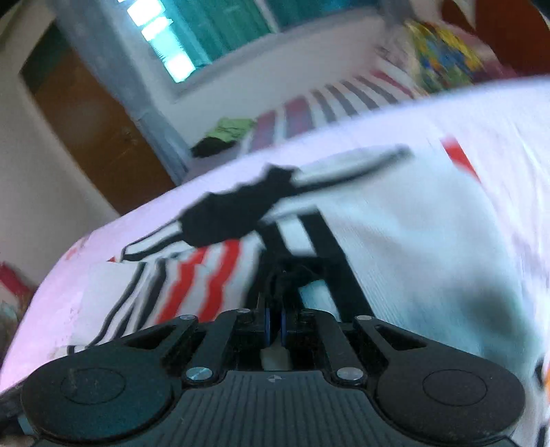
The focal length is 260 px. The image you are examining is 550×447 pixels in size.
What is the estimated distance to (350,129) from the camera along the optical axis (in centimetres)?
35.6

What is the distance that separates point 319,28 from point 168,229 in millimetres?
1737

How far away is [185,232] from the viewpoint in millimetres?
347

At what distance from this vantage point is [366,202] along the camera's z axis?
22.8 cm

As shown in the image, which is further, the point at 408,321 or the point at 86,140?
the point at 86,140

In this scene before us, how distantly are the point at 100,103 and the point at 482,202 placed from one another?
2.448 meters

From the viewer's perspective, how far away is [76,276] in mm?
497

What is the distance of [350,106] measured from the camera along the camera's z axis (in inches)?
44.70

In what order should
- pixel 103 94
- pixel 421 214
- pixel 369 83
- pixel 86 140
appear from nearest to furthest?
pixel 421 214 < pixel 369 83 < pixel 103 94 < pixel 86 140

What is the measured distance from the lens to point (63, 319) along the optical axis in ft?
1.252

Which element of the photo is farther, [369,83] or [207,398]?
[369,83]

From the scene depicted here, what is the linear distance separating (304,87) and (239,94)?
1.562ft

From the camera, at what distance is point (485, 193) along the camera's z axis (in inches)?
6.79

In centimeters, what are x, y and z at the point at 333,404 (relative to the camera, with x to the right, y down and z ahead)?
(1.2, 3.7, 4.7)

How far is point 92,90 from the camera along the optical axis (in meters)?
1.472

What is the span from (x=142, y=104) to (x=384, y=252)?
200.7cm

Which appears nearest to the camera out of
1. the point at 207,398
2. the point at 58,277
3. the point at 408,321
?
the point at 207,398

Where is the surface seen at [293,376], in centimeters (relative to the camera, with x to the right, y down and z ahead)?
(0.4, 3.4, 5.7)

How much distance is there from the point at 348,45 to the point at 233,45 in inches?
32.20

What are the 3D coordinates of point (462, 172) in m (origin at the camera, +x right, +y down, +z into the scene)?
(0.185, -0.065, 0.200)

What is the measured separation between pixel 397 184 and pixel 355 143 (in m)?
0.127

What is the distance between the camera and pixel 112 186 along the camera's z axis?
2148 millimetres

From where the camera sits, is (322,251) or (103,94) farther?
(103,94)
